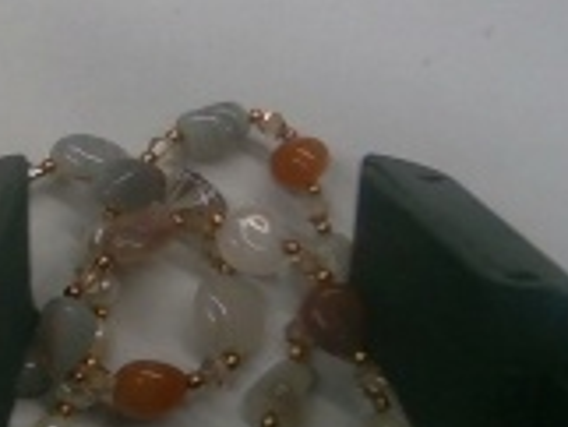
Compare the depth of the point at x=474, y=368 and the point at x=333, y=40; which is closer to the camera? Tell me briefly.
The point at x=474, y=368, by the look of it.

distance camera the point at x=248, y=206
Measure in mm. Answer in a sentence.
I'd say 114mm.

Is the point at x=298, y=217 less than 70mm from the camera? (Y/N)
N.

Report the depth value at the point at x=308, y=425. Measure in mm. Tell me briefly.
104mm.

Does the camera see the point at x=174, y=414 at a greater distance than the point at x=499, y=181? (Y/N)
N.

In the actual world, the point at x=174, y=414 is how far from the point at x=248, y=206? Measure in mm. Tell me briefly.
Roughly 31mm in a straight line.

